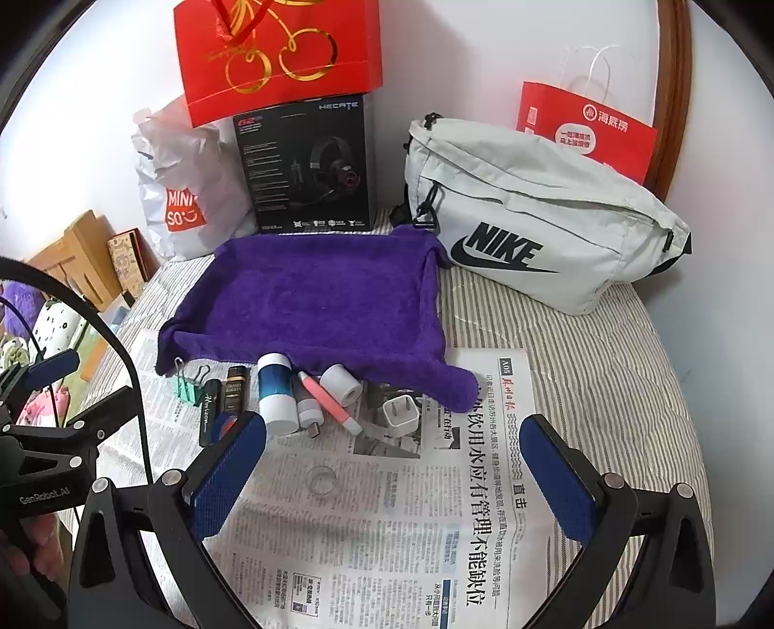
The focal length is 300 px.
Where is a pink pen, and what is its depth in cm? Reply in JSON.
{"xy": [307, 381], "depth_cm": 28.2}
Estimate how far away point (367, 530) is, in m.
0.197
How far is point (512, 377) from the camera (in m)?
0.288
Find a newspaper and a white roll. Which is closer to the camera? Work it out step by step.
Newspaper: pixel (434, 525), depth ≈ 19.8 cm
White roll: pixel (337, 381), depth ≈ 26.9 cm
Compare the depths: 19.8 < 26.9
Closer to the camera: newspaper
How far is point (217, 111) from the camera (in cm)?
30.7
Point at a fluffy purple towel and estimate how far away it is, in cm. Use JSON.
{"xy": [326, 300], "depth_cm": 37.2}
